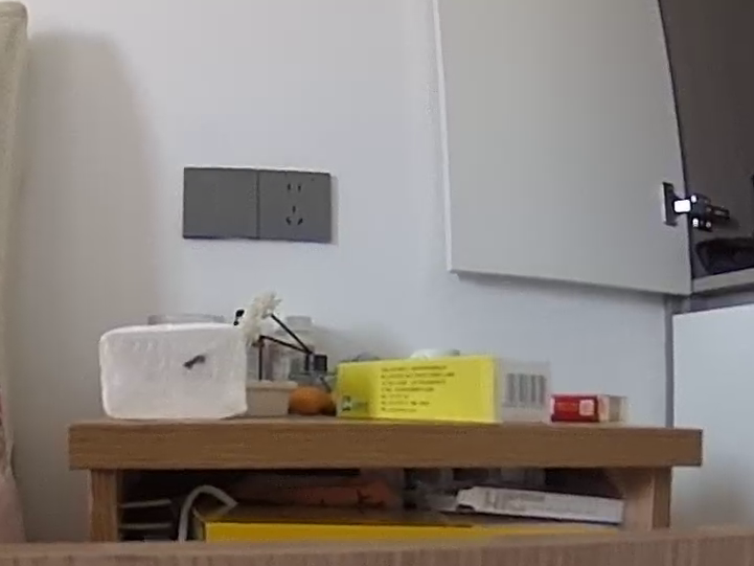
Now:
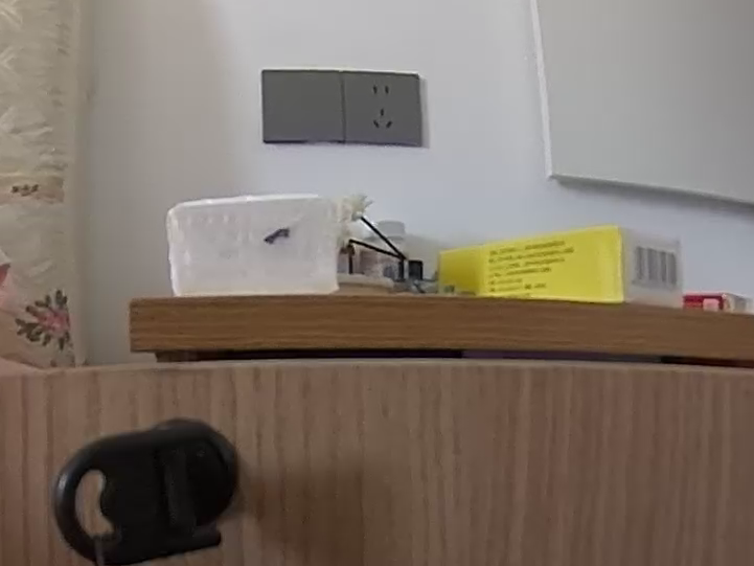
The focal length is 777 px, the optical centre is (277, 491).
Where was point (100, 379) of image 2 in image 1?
[75, 562]
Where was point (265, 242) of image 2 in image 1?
[184, 367]
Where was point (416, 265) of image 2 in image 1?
[321, 359]
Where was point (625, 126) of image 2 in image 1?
[523, 221]
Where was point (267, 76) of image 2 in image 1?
[188, 173]
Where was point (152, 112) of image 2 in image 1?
[80, 206]
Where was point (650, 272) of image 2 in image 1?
[521, 394]
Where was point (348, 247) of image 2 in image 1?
[259, 342]
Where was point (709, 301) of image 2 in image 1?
[585, 402]
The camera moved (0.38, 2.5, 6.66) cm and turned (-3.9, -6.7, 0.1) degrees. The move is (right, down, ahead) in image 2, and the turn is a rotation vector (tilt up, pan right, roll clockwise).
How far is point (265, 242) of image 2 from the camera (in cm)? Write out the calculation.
In image 1: (184, 367)
Lens distortion: too large to triangulate
Depth ≈ 40.2 cm
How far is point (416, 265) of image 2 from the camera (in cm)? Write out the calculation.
In image 1: (321, 359)
Lens distortion: too large to triangulate
Depth ≈ 72.6 cm
